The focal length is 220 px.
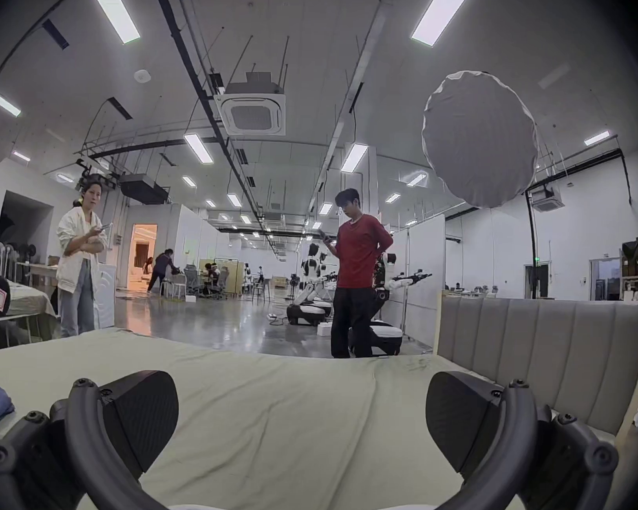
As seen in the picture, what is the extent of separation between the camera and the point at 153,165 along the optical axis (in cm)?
604.4

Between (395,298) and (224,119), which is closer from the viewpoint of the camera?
(224,119)

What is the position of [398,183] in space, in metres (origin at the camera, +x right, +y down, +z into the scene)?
(3.026, -2.745, 7.942)

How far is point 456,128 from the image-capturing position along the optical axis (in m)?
1.087

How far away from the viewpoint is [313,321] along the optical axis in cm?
399.4

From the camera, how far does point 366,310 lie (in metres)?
2.025

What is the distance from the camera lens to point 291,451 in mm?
353

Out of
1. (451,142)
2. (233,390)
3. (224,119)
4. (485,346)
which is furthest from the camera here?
(224,119)

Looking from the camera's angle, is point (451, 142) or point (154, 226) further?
point (154, 226)

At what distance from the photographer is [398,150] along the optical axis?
6.688 m

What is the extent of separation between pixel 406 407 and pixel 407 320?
307.4cm

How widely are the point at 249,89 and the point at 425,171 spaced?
7.073 meters

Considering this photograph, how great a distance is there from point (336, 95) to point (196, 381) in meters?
5.973

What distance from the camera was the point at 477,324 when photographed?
83.9 centimetres

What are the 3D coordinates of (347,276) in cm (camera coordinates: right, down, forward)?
(27.1, 19.9, 208.7)

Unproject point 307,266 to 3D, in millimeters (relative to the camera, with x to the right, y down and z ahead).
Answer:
(-214, 225, 4208)

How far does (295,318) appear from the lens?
4030mm

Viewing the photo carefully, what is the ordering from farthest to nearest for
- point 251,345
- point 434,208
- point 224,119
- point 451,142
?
1. point 434,208
2. point 224,119
3. point 251,345
4. point 451,142

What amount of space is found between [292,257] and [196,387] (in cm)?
758.3

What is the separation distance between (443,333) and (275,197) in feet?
28.284

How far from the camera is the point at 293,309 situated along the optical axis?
4.054m

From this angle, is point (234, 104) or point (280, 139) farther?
point (280, 139)

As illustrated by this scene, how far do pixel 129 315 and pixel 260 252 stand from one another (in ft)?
17.682
